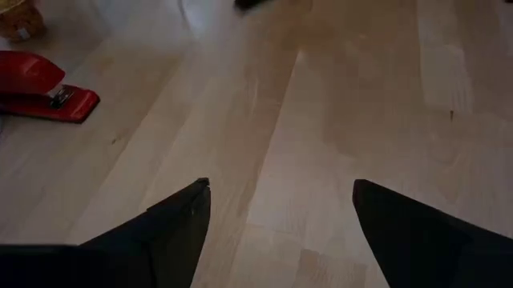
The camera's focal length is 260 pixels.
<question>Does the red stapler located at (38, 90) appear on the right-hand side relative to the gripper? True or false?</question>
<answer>false</answer>
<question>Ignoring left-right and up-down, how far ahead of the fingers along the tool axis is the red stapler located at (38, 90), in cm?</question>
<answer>14.3 cm</answer>
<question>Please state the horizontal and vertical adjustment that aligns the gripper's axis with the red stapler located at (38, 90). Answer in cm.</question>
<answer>left 21.4 cm, up 2.3 cm</answer>
